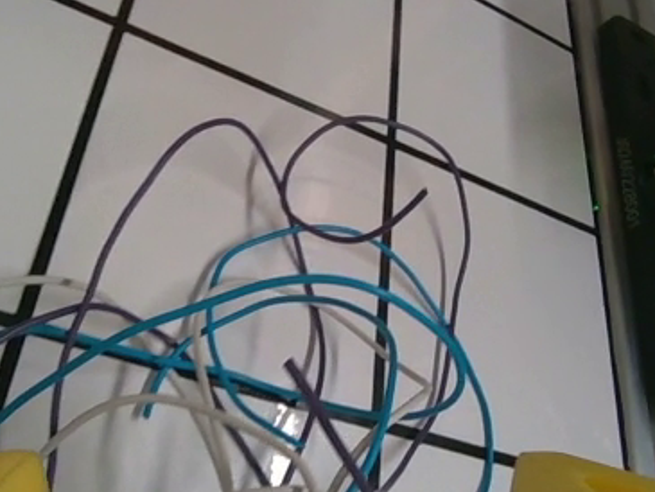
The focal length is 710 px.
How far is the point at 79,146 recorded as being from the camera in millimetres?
188

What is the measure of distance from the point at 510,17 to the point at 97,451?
0.264m

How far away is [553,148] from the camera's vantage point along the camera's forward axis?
0.301 m

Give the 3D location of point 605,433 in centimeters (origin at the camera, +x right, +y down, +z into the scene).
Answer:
(9.4, 6.3, 25.0)

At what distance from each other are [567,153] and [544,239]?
0.169 ft

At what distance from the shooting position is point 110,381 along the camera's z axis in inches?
6.64

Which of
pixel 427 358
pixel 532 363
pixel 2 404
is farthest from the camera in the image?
pixel 532 363

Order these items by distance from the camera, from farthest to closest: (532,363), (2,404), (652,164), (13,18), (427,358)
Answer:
(652,164)
(532,363)
(427,358)
(13,18)
(2,404)

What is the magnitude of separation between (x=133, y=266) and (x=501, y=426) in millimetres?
124

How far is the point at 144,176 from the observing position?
19.5 centimetres

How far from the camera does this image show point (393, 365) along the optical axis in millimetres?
200

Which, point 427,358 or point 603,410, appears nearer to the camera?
point 427,358

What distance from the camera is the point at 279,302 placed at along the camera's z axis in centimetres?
19.7

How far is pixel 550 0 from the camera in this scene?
351 millimetres

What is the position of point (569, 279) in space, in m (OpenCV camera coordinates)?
(0.090, 0.012, 0.273)

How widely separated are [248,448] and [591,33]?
0.279m

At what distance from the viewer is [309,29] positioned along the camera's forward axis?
254 mm

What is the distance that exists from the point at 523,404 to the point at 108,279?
0.138 metres

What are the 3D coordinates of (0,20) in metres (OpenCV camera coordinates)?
(-0.092, -0.064, 0.191)

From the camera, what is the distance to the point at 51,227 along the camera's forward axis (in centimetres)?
17.6

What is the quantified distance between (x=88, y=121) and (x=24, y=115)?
0.057ft

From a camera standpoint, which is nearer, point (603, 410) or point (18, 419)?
point (18, 419)

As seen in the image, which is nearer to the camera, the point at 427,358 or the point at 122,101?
the point at 122,101
